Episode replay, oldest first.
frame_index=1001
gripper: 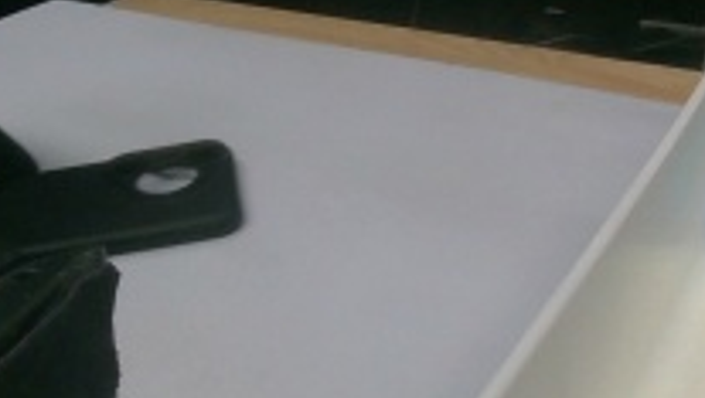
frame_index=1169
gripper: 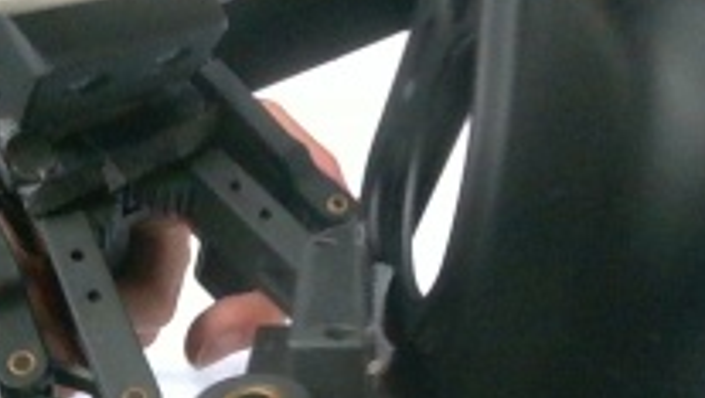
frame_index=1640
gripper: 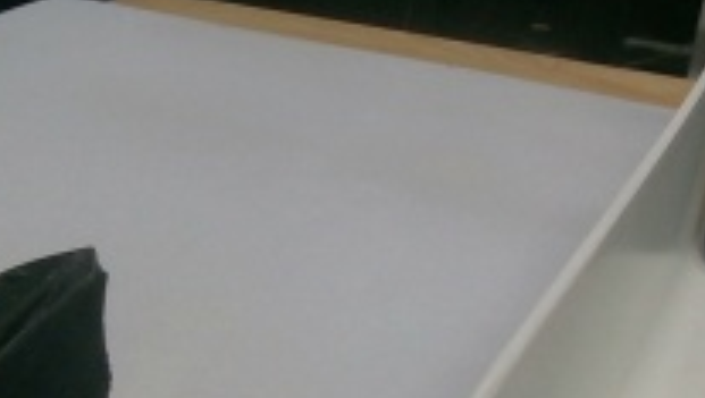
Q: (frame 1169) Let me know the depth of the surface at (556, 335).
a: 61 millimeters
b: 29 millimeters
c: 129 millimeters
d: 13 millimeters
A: a
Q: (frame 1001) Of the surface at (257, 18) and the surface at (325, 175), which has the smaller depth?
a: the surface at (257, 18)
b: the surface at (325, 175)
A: b
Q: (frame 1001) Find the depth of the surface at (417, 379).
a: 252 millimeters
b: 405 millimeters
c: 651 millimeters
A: a
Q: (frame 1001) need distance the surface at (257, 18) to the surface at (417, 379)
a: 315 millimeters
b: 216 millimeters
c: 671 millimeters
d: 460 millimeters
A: d
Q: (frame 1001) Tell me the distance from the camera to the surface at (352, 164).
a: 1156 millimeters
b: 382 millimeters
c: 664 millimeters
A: b
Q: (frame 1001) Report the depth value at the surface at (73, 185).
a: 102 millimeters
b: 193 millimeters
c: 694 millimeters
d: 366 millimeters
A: d
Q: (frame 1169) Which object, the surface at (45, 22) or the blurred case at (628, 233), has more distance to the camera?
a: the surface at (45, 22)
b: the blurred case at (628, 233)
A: a
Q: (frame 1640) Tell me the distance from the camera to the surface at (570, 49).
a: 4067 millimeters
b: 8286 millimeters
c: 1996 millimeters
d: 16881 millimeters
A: c
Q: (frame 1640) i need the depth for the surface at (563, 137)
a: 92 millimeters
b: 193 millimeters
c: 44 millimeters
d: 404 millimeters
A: d
